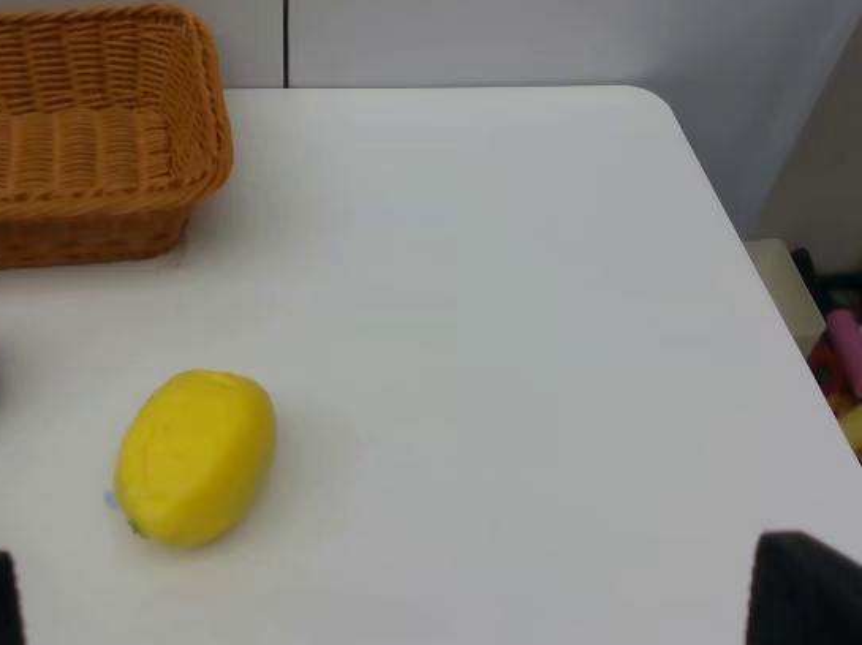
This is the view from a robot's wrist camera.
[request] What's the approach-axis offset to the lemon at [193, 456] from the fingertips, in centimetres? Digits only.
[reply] 25.2
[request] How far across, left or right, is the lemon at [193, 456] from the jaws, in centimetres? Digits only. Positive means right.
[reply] -7.1
